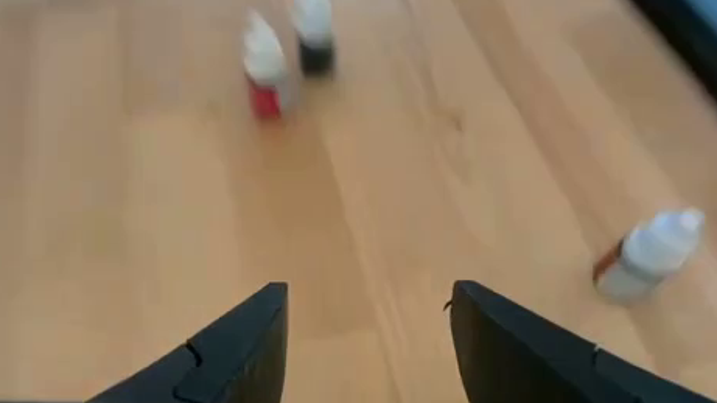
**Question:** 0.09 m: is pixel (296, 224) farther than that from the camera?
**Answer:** yes

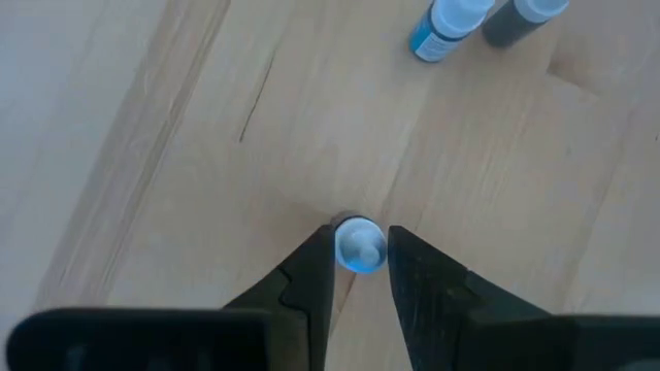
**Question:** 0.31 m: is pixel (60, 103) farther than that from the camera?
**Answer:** no

